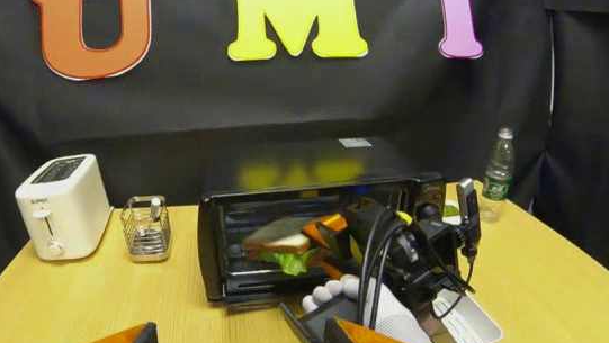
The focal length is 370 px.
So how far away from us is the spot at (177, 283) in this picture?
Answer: 48.6 cm
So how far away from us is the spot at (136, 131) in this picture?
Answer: 71.9 cm
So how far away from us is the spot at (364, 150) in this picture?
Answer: 55.5 cm
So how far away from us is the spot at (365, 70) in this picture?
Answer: 81.3 cm
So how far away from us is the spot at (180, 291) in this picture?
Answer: 47.1 cm
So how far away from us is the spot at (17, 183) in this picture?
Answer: 68.3 cm
